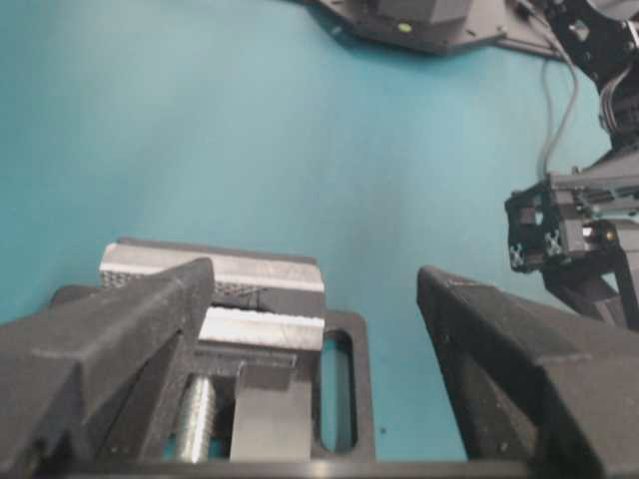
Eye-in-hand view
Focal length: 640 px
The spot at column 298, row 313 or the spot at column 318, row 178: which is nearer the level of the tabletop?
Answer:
The spot at column 318, row 178
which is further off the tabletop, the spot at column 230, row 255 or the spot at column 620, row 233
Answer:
The spot at column 620, row 233
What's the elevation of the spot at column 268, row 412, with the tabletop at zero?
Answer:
2.8 centimetres
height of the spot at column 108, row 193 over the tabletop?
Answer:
0.0 centimetres
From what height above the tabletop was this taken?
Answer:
27.5 centimetres
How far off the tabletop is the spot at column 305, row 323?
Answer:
5.2 centimetres
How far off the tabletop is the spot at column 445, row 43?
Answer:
1.7 centimetres
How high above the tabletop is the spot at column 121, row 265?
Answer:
5.3 centimetres
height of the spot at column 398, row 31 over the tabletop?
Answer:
2.1 centimetres
